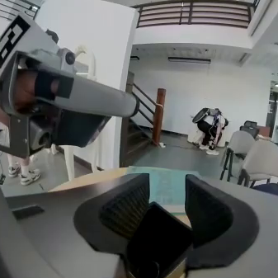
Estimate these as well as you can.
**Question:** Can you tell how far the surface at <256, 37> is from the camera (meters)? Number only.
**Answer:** 1.12

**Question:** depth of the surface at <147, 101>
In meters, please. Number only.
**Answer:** 3.81

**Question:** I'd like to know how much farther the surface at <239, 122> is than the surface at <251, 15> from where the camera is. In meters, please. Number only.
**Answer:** 1.61

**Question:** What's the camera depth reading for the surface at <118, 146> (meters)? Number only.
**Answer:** 1.59

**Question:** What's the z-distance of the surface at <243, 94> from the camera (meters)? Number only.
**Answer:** 2.58

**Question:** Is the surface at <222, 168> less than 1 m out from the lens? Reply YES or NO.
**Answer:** NO

